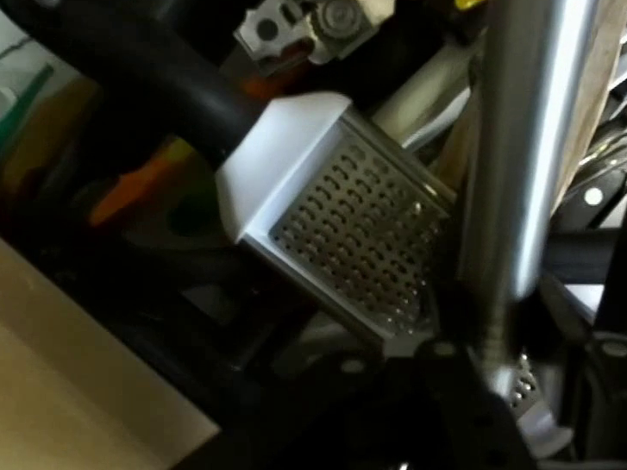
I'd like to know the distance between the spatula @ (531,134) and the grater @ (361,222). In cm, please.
11.6 centimeters
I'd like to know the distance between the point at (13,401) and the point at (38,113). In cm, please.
22.6 centimeters
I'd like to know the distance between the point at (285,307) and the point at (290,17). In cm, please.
12.3 centimeters
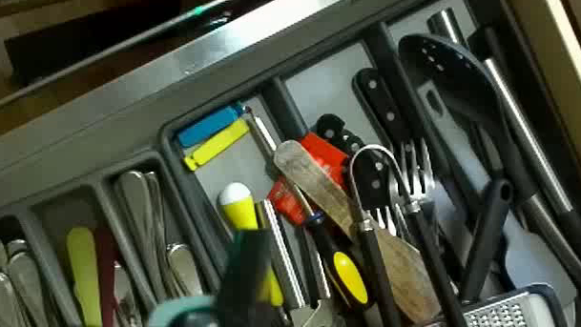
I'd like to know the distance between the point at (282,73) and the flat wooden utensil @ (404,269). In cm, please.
20.1 centimeters
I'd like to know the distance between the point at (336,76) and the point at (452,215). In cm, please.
17.0 centimeters
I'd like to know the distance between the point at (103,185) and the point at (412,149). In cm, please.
27.2 centimeters
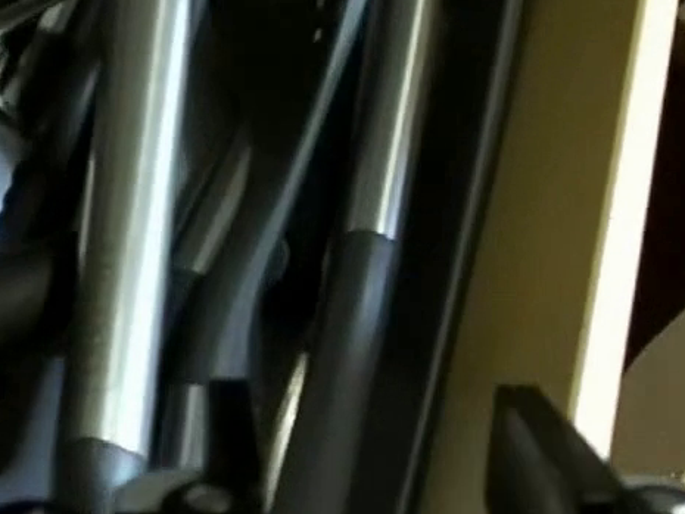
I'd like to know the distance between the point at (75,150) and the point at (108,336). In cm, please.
7.7 centimeters
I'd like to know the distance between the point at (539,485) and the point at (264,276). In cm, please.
14.0 centimeters
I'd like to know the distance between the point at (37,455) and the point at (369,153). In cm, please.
11.8 centimeters
